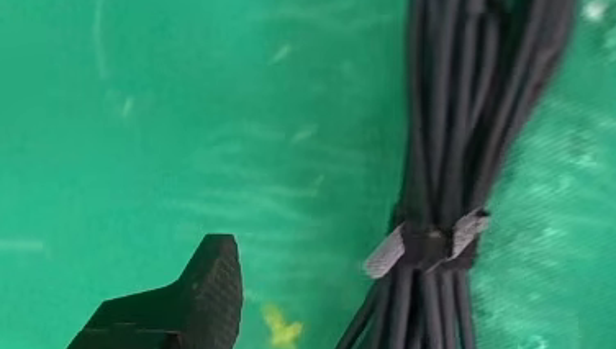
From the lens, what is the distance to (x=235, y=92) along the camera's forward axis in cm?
20.6

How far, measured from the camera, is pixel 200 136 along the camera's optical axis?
0.210 metres

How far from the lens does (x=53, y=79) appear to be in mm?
217

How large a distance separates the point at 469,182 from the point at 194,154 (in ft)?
0.264

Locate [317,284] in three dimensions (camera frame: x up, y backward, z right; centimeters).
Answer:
(-3.2, -21.0, 0.3)

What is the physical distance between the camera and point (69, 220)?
0.735 ft

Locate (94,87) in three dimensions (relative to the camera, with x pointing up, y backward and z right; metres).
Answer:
(0.024, -0.215, -0.059)

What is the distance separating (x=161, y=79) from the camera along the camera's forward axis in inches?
8.26

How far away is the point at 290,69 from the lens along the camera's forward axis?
0.201 meters

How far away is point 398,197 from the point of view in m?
0.199

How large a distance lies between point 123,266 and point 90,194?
0.023 meters

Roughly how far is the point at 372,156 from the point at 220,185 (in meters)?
0.045

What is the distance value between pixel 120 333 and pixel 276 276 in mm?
93

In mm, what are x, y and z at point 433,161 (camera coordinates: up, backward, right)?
(3, -172, 31)

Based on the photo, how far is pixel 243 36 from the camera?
20.2 cm

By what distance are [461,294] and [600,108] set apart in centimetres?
6.2

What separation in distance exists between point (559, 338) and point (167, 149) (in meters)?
0.124

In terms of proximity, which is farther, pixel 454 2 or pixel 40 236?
pixel 40 236

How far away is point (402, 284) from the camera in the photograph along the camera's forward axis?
0.180 meters
